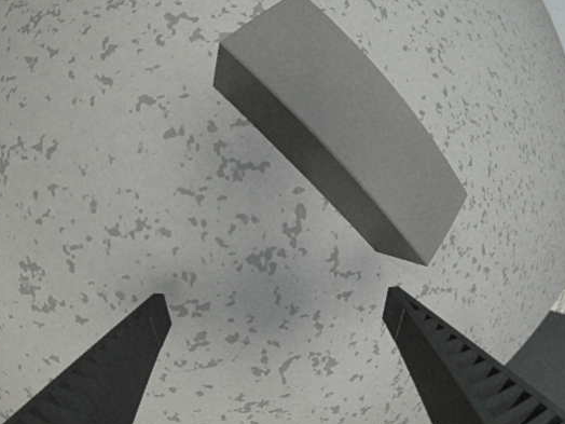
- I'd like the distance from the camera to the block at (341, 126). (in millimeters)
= 97
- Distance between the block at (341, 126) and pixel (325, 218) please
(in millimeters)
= 59
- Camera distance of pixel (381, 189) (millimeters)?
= 104
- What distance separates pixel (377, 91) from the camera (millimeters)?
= 102
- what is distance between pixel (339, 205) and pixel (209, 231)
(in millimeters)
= 65
